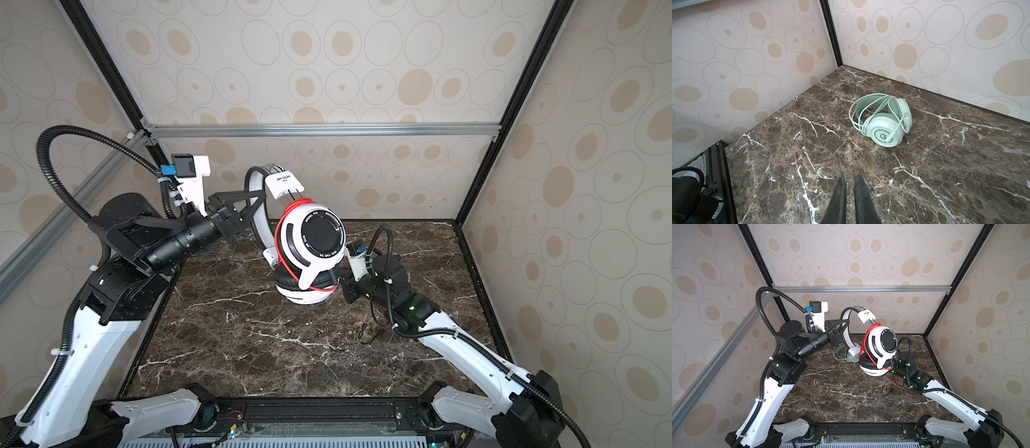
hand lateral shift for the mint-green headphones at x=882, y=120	right by 0.088 m
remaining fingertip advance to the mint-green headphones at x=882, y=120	0.226 m
